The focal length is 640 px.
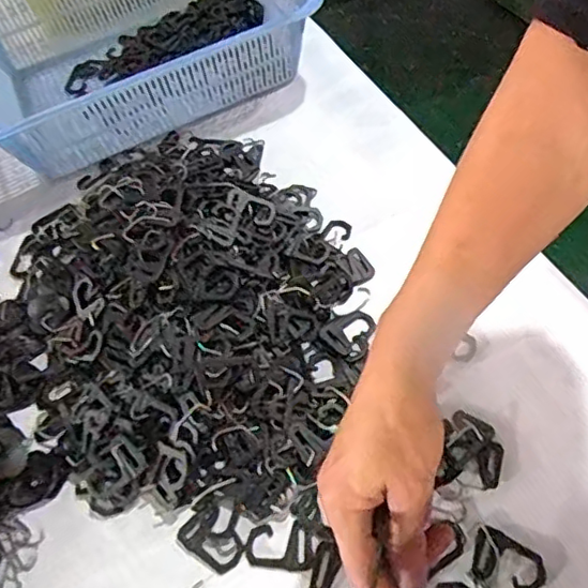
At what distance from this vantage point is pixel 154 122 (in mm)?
629

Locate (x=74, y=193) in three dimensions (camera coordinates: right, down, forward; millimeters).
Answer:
(-209, -99, 627)

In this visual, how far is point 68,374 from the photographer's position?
20.57 inches

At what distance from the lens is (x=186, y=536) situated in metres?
0.450

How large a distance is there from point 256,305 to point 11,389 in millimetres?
196

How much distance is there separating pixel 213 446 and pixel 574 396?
0.257 m

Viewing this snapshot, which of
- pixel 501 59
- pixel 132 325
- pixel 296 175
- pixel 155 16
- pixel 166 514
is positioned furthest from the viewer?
pixel 501 59

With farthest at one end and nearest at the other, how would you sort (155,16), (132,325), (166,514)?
(155,16)
(132,325)
(166,514)

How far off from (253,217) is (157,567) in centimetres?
26.0

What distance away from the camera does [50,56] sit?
0.750 metres

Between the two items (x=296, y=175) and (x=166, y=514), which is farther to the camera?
(x=296, y=175)

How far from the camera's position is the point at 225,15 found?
0.736m

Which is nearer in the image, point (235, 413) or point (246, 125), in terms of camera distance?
point (235, 413)

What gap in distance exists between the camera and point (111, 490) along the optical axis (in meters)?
0.465

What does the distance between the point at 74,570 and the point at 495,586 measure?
267 mm

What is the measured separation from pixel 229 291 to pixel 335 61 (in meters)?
0.323

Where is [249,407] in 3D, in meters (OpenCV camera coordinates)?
(-0.030, 0.077, 0.470)

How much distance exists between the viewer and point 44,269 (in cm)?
57.6

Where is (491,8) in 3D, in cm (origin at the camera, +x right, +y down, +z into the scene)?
(61.7, -89.6, 184.3)

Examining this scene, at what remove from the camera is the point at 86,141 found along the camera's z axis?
1.998 feet

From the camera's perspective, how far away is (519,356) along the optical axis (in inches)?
18.59

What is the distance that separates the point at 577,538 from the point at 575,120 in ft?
0.872

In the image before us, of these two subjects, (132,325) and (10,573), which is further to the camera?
(132,325)
